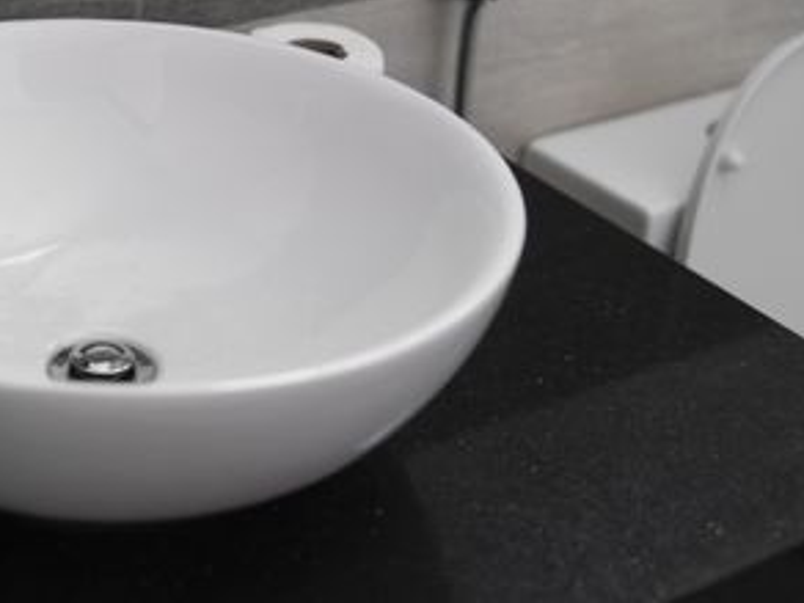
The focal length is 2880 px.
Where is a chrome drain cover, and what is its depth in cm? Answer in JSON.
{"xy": [103, 362], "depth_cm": 149.9}
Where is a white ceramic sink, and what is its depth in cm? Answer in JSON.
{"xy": [111, 246], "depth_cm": 160.0}
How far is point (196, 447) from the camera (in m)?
1.311
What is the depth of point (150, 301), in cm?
156.5
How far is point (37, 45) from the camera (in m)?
1.629
